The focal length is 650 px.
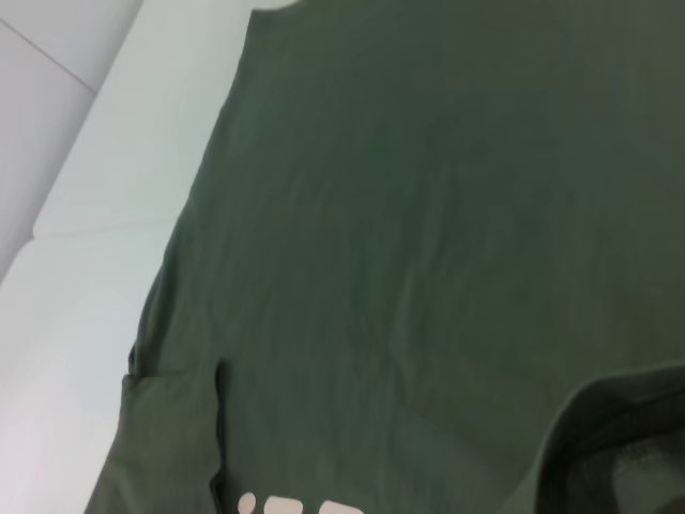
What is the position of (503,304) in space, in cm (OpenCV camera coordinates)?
(8.4, 2.4, 35.2)

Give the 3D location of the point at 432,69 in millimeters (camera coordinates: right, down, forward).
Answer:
(63, -143, 487)

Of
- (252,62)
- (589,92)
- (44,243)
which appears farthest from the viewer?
(44,243)

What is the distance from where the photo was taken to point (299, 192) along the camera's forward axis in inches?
20.14

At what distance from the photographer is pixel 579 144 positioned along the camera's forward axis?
0.375m

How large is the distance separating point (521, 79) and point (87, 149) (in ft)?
1.944

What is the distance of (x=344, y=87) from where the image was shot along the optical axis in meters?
0.545

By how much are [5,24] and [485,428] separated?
0.802 metres

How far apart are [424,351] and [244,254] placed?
0.201m

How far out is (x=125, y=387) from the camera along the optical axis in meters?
0.501

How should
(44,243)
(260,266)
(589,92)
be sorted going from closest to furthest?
(589,92), (260,266), (44,243)

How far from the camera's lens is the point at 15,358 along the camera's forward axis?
0.667 m

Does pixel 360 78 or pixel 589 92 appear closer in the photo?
pixel 589 92

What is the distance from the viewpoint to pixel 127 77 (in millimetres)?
857

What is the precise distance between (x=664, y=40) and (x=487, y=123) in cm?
11.0

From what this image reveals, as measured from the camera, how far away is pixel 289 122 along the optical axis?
22.36 inches

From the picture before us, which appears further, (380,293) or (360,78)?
(360,78)

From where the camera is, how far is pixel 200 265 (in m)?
0.541

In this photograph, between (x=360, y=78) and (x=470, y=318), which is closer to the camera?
(x=470, y=318)

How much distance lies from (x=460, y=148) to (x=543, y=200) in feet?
0.265

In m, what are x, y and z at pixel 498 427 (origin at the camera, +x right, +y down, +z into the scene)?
(0.073, 0.082, 0.320)

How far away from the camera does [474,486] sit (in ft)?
1.027

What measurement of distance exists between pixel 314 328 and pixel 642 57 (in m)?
0.257
